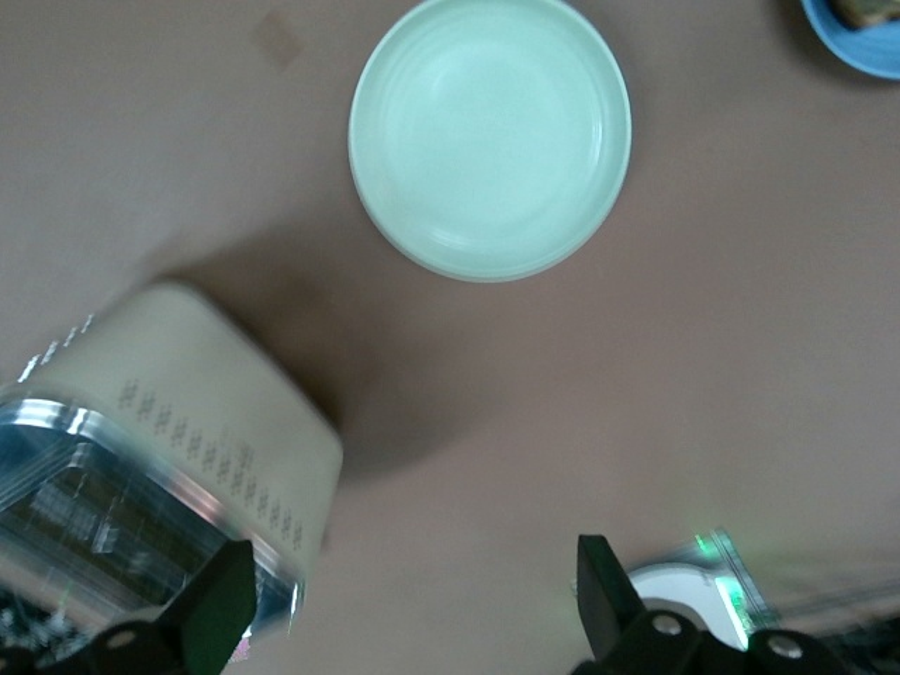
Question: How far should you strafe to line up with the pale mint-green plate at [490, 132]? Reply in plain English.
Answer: Laterally, the pale mint-green plate at [490, 132] lies away from the gripper tips by 4cm to the right.

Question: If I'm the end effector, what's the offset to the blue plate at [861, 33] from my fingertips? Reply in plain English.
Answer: To bring the fingertips to the blue plate at [861, 33], the gripper must move 28cm to the right, 25cm up and 22cm forward.

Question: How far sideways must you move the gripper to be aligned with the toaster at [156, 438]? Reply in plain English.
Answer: With respect to the gripper tips, the lateral displacement of the toaster at [156, 438] is 18cm to the left.

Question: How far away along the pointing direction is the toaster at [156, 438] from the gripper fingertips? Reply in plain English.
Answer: In the pointing direction, the distance still to close between the jaws and the toaster at [156, 438] is 18cm.

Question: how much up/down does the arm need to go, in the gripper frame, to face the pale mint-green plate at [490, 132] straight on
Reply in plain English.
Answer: Looking through the wrist camera, the vertical separation between the gripper's forward line and the pale mint-green plate at [490, 132] is 19cm up.

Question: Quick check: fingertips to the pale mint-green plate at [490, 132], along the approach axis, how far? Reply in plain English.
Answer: Ignoring sideways offset, the pale mint-green plate at [490, 132] is ahead of the fingertips along the gripper's pointing direction by 25cm.

